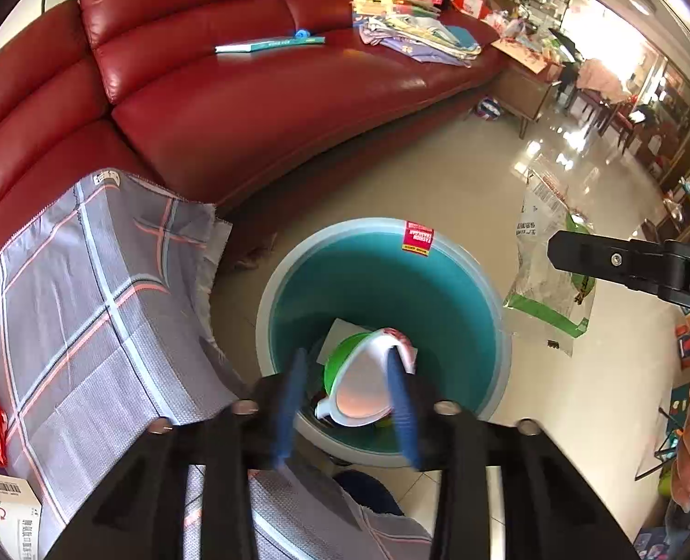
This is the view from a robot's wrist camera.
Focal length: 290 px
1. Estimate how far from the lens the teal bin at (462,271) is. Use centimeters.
around 27.7 centimeters
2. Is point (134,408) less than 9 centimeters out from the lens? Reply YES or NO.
NO
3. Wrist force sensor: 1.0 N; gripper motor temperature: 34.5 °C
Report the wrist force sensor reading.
1.0 N
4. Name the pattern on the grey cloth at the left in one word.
Plaid
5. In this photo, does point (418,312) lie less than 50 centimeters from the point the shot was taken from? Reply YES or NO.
YES
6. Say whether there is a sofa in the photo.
Yes, there is a sofa at the top of the photo.
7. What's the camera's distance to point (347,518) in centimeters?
around 16.8 centimeters
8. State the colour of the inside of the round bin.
The inside of the bin is teal.
